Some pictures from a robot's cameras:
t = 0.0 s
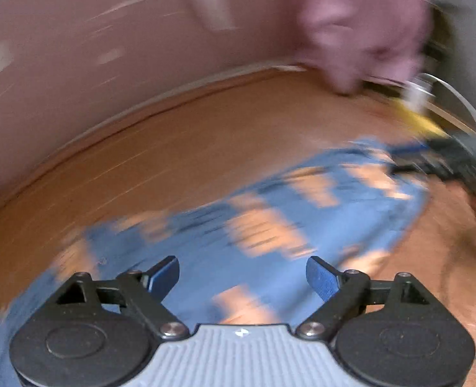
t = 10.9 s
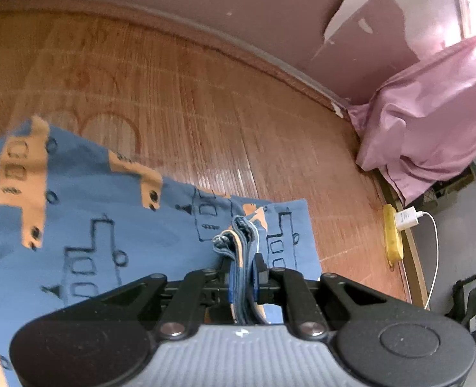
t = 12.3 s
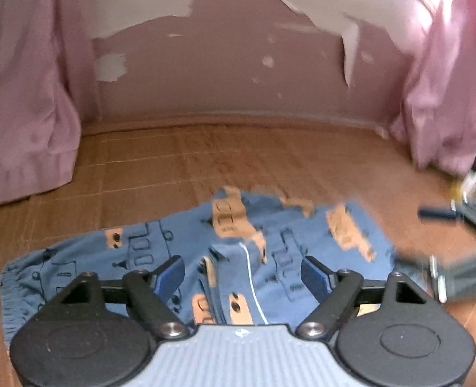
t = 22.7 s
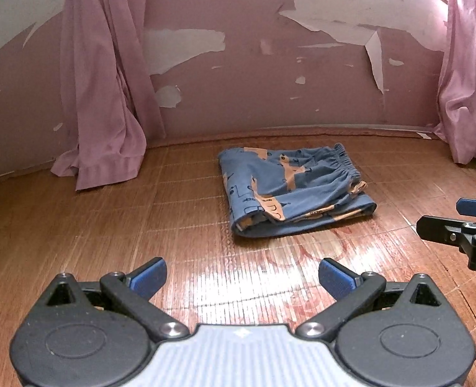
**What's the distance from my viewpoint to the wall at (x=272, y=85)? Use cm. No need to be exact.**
Estimated at 54 cm.

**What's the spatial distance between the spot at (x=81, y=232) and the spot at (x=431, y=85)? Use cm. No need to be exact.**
Around 96 cm.

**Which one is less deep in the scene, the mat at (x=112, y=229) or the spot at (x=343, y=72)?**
The mat at (x=112, y=229).

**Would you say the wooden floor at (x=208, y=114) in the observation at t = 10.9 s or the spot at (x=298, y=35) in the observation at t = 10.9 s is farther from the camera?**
The spot at (x=298, y=35) in the observation at t = 10.9 s lies farther out.

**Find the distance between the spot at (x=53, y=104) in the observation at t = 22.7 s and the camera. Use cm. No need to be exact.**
Around 46 cm.

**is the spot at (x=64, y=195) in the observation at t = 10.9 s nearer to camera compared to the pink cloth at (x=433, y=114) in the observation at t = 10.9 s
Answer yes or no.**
Yes

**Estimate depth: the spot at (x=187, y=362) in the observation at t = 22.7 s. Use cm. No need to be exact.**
Roughly 5 cm from the viewpoint.

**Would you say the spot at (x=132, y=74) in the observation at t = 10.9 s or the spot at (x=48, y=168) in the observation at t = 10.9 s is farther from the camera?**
My answer is the spot at (x=132, y=74) in the observation at t = 10.9 s.

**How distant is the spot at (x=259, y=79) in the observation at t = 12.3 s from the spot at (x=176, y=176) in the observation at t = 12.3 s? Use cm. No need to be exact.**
Straight line: 34 cm.

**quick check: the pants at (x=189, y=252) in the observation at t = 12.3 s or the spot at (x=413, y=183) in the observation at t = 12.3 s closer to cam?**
The pants at (x=189, y=252) in the observation at t = 12.3 s is in front.

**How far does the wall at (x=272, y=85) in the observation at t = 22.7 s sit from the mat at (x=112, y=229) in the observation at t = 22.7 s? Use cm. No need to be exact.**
approx 48 cm

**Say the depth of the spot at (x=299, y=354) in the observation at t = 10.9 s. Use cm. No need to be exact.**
Around 5 cm.

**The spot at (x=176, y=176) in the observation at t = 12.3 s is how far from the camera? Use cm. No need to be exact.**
I'd say 29 cm.

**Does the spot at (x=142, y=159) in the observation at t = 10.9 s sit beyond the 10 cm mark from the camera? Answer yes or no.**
Yes

